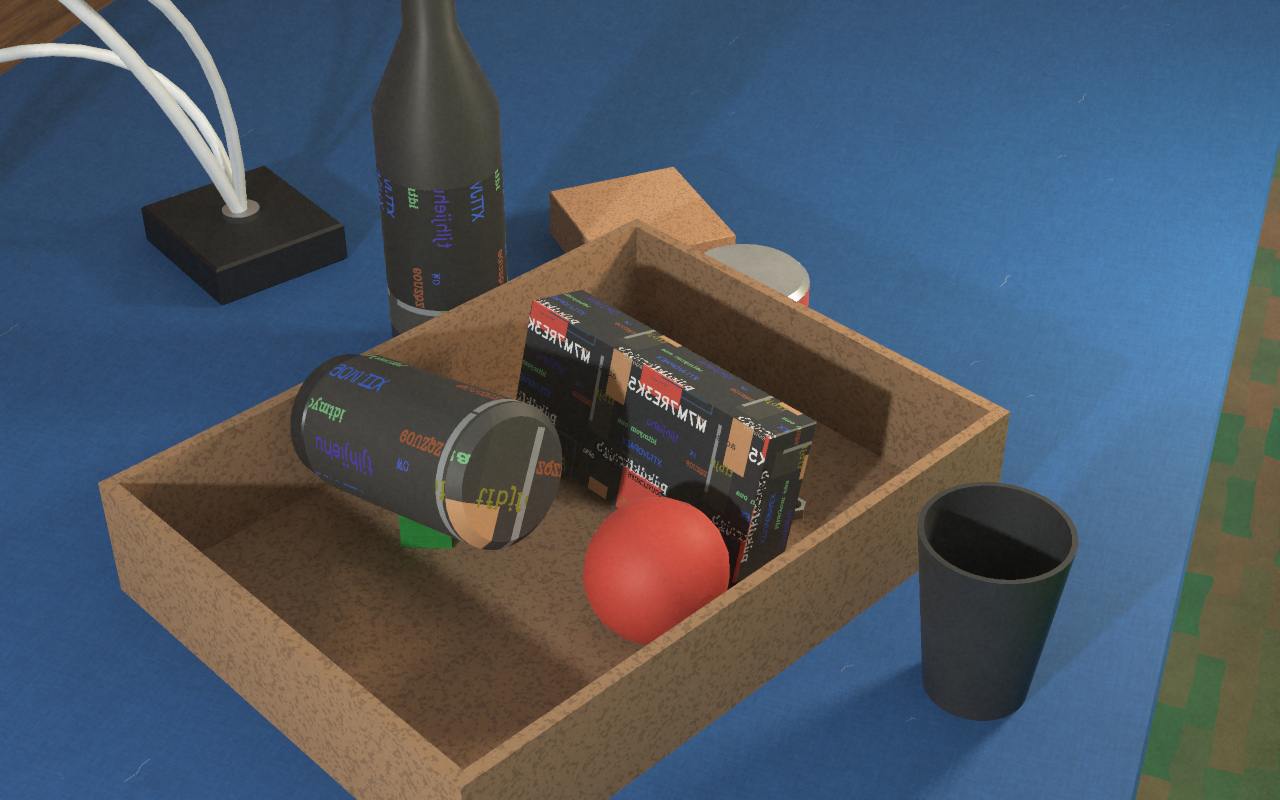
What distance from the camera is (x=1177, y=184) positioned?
139.1cm

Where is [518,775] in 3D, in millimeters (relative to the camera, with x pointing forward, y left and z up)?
(827, 55, -170)

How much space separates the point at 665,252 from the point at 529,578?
0.26 m

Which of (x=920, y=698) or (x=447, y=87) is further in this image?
(x=447, y=87)

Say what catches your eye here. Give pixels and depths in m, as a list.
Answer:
- jar (428, 448): 0.930 m
- box (665, 424): 1.014 m

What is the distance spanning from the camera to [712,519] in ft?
3.29

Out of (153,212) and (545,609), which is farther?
(153,212)

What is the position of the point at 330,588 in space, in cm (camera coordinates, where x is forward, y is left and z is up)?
(101.2, 17.1, -10.4)

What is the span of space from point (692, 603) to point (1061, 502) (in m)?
0.27

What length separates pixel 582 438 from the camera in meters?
1.06

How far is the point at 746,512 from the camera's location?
98.4 centimetres

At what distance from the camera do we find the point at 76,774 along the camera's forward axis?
35.62 inches

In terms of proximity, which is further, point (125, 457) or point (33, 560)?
point (125, 457)

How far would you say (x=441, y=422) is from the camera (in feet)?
3.06

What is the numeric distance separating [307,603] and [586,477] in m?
0.18

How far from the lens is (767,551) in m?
1.01

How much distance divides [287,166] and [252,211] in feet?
0.44

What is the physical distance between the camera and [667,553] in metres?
0.93
